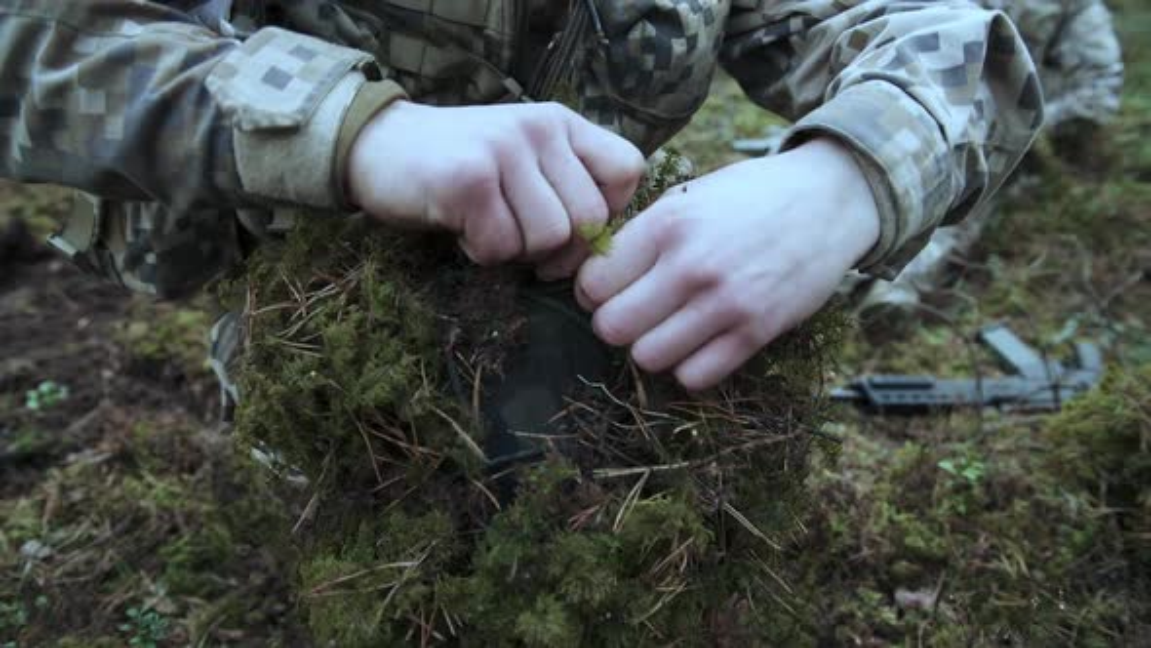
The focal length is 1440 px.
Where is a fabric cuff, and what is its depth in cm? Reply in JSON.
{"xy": [888, 164], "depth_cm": 72.9}
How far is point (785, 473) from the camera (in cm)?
76.7
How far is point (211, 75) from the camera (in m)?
0.721
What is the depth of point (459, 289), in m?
0.750
